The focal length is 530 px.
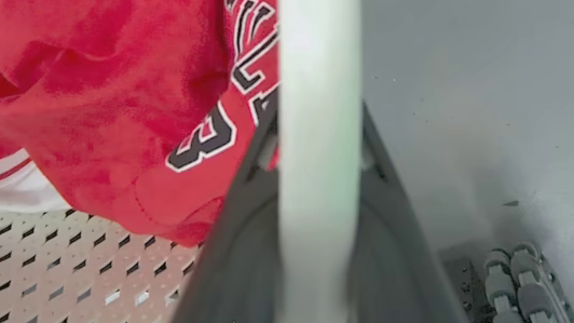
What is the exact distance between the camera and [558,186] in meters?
0.47

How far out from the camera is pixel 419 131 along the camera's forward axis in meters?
0.49

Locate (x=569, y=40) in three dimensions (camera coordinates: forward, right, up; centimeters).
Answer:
(42.0, 23.2, 9.9)

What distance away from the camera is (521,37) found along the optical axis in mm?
430

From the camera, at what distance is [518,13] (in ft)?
1.39

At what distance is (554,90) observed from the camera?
17.28 inches

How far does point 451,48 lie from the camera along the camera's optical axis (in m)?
0.45

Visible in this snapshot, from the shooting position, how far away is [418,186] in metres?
0.51

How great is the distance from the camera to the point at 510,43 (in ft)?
1.43

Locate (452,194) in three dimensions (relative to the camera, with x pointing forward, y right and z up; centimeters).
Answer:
(50.0, 15.3, -3.0)

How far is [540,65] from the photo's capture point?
43.5 centimetres
